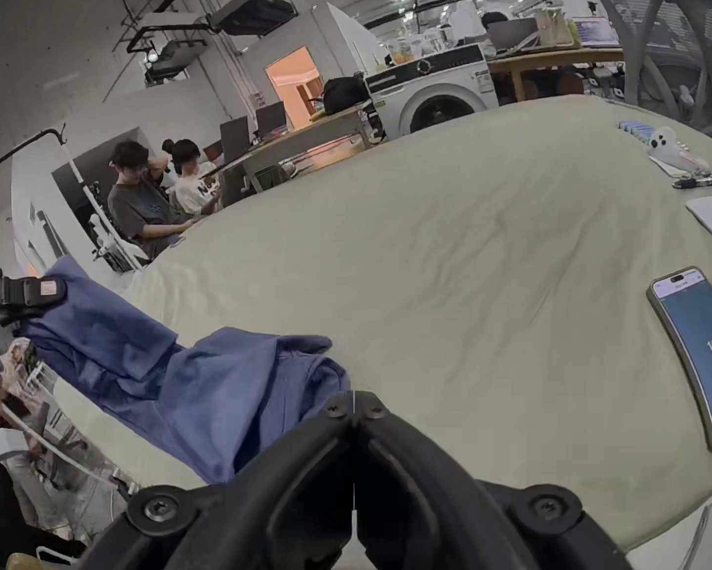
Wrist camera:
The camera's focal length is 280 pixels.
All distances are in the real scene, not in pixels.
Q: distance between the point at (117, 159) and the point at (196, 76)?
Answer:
Approx. 214 in
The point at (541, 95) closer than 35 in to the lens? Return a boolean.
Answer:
False
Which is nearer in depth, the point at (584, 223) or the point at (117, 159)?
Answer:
The point at (584, 223)
